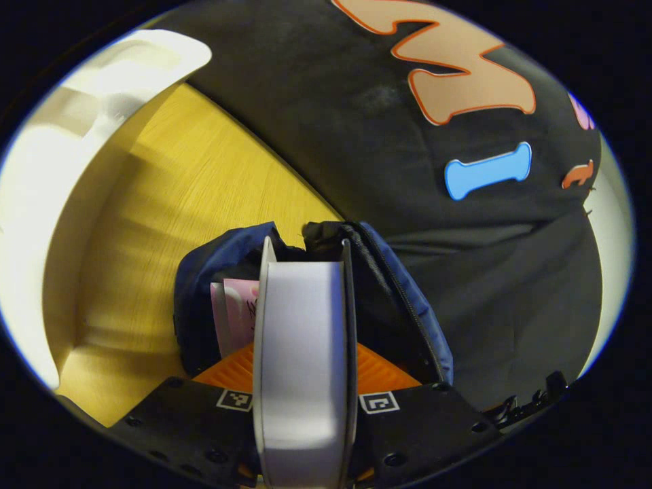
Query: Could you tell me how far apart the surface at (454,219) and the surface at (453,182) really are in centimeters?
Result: 11.0
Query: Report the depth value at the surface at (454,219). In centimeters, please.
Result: 46.1
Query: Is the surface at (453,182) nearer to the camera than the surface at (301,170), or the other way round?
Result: surface at (453,182)
